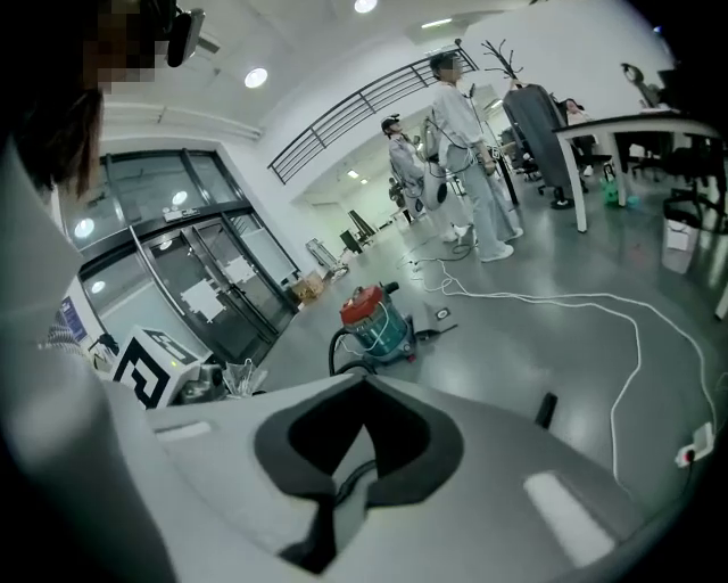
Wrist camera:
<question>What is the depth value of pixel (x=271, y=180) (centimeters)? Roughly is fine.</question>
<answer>391</answer>
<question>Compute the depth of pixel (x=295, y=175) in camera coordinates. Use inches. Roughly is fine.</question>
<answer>159</answer>
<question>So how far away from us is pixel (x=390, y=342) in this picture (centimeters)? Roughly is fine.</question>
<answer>93</answer>
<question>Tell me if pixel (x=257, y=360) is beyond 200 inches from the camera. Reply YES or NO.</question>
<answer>NO</answer>
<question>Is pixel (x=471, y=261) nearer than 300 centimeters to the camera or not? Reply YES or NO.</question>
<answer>YES</answer>
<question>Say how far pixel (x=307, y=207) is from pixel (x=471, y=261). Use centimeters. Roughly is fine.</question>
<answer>528</answer>
